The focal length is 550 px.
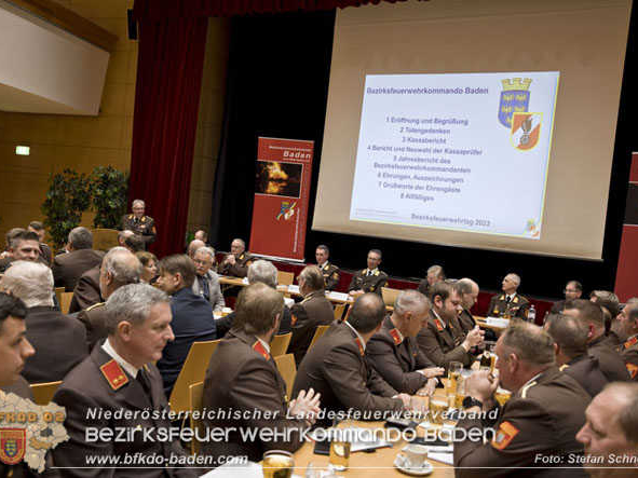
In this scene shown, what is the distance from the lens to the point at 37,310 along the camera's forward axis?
2567 mm

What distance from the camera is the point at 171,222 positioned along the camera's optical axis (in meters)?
10.1

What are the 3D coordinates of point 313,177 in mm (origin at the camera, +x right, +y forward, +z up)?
(-100, 10332, 1165)

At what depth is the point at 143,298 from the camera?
6.83 ft

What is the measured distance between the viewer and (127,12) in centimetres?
1043

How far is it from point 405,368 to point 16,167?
10950 millimetres

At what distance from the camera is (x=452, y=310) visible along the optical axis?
4314mm

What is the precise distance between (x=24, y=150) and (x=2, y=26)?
359 cm

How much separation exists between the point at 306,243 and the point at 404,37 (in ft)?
13.3

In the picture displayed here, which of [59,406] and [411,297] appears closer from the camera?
[59,406]

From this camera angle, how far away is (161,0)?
1009cm

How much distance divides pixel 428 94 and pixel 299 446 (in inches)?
288

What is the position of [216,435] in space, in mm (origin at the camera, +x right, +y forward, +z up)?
(-421, 2250, -808)

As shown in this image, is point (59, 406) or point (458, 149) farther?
point (458, 149)

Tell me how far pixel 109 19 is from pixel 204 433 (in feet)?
35.0

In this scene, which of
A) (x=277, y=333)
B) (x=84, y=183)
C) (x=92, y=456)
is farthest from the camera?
(x=84, y=183)

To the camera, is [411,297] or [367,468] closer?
[367,468]

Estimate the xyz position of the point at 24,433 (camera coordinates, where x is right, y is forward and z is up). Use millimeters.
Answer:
(-890, 1665, -587)

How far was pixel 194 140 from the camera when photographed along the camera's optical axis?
10239 mm

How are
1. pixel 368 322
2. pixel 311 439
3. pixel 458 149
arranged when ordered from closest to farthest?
pixel 311 439, pixel 368 322, pixel 458 149

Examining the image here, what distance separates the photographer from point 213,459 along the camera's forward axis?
2.25m

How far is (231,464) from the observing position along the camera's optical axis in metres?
1.97

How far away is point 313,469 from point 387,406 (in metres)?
0.93
